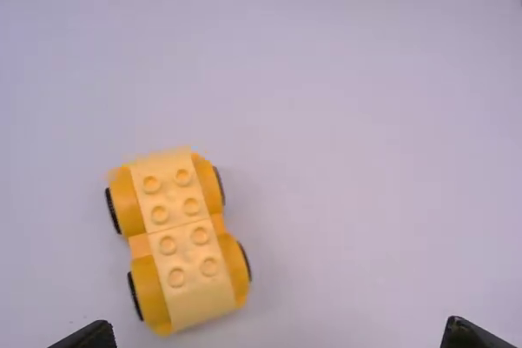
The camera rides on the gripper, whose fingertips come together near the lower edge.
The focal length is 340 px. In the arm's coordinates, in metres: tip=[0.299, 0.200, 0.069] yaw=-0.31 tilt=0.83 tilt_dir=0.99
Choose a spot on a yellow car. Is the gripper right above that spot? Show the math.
Yellow car: at (189, 244)
Going straight down, the gripper lands at: (226, 336)
Gap right in the picture ≈ -0.024 m
Gap up in the picture ≈ 0.043 m
Picture right, in the arm's axes = (cos(yaw), sin(yaw)) = (cos(-0.31), sin(-0.31)) = (0.952, -0.305)
Picture up, in the arm's axes = (-sin(yaw), cos(yaw)) = (0.305, 0.952)
Move = gap right × picture right + gap up × picture up = -0.024 × (0.952, -0.305) + 0.043 × (0.305, 0.952) = (-0.010, 0.048) m
Goal = tip + move = (0.299, 0.200) + (-0.010, 0.048) = (0.289, 0.248) m
Length of the move = √((-0.010)² + 0.048²) = 0.049 m
Lined up (within 0.02 m)? 0.049 ≥ 0.02, so no
